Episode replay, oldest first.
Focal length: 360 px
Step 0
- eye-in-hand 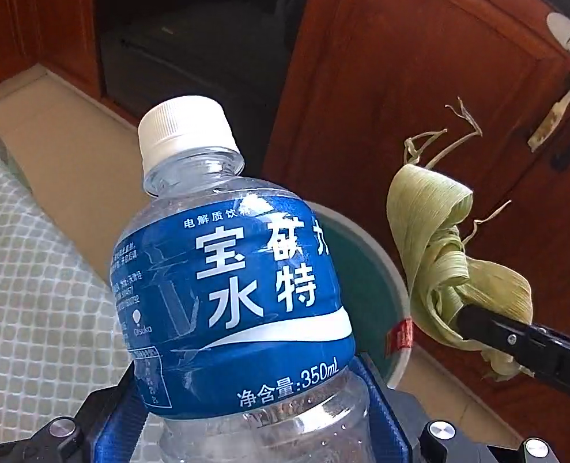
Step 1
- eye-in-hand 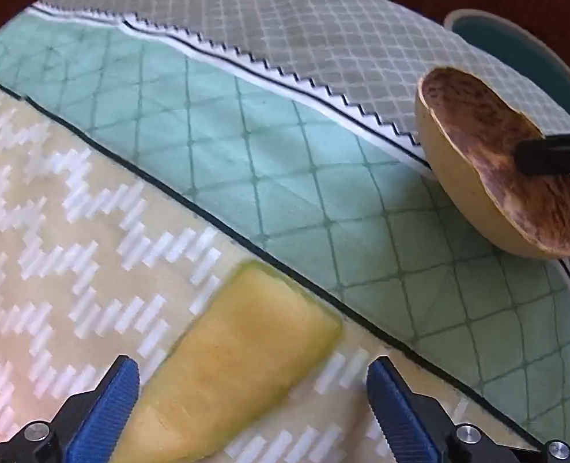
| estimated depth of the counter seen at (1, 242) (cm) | 12 |
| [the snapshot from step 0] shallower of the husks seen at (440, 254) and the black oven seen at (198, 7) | husks |
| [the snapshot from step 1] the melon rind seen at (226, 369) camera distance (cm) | 10 |
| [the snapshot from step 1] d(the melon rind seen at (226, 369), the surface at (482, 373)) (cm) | 9 |
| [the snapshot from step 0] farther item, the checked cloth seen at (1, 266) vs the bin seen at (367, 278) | bin |
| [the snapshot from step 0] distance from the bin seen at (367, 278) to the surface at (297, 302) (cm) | 31 |
